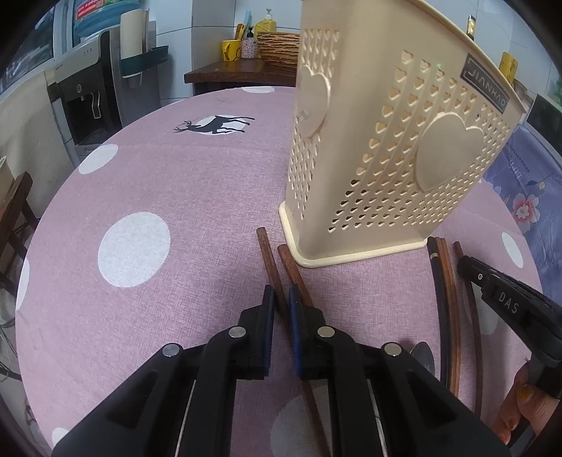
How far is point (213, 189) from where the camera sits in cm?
18.1

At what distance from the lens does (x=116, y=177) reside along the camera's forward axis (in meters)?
0.183

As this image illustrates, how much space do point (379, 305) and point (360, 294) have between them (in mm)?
17

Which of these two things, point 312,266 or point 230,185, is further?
point 230,185

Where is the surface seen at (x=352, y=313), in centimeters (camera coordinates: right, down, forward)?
(4.5, 5.0, 12.7)

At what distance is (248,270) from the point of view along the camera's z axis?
139mm

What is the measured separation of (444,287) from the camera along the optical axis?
13.9cm

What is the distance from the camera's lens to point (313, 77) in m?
0.071

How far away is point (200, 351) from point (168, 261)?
86 millimetres

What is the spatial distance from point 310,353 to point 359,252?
9.7 cm

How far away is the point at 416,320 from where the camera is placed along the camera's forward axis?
12.6 centimetres

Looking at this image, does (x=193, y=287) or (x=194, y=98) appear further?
(x=194, y=98)

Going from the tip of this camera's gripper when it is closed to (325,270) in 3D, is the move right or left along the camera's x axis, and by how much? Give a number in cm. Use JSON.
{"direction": "right", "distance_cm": 3.1}

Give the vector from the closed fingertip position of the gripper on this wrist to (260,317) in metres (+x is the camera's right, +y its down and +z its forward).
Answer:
(-0.009, 0.001, -0.042)

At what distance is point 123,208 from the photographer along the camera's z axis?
158 millimetres

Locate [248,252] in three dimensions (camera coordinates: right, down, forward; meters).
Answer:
(-0.023, 0.011, 0.147)

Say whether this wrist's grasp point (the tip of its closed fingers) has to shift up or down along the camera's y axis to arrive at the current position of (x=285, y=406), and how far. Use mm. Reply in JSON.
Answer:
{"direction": "down", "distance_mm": 58}

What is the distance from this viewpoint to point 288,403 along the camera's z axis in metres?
0.091

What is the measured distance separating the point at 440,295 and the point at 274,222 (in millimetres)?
150

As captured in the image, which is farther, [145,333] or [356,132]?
[145,333]

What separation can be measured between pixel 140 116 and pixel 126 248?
2.459 feet

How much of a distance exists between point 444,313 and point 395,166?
0.419 feet

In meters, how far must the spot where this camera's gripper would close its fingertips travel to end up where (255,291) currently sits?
0.016

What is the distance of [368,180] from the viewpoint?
88 millimetres

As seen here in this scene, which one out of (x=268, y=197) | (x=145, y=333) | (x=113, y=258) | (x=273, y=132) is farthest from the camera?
(x=273, y=132)

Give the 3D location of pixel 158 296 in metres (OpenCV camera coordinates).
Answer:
(-0.080, 0.040, 0.119)

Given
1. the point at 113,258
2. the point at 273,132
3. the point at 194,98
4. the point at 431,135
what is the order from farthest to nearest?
the point at 194,98 → the point at 273,132 → the point at 113,258 → the point at 431,135
